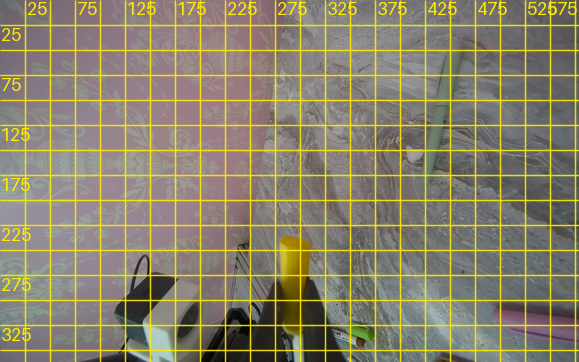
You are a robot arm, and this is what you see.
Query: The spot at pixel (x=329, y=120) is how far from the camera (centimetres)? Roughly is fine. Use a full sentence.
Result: Relative to the camera, the spot at pixel (x=329, y=120) sits at a depth of 36 cm.
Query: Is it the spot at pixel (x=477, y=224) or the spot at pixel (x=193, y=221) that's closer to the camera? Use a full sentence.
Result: Out of the spot at pixel (x=477, y=224) and the spot at pixel (x=193, y=221), closest to the camera is the spot at pixel (x=477, y=224).
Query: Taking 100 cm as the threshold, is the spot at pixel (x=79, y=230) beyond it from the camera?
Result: no
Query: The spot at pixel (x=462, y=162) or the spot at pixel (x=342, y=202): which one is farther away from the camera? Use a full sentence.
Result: When the spot at pixel (x=462, y=162) and the spot at pixel (x=342, y=202) are compared by camera distance, the farther is the spot at pixel (x=342, y=202).
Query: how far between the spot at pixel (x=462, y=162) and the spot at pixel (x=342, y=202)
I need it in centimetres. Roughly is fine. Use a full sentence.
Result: The estimated distance from the spot at pixel (x=342, y=202) to the spot at pixel (x=462, y=162) is 16 cm.
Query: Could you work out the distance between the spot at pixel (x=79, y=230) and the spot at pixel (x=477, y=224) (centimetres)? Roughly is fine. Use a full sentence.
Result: The 3D distance between the spot at pixel (x=79, y=230) and the spot at pixel (x=477, y=224) comes to 69 cm.
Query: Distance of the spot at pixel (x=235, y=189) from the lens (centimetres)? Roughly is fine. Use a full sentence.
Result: In camera coordinates, the spot at pixel (x=235, y=189) has a depth of 62 cm.
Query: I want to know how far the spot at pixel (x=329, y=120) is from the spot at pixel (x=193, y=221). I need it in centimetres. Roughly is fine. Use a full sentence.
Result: In the real scene, the spot at pixel (x=329, y=120) and the spot at pixel (x=193, y=221) are separated by 46 cm, point to point.
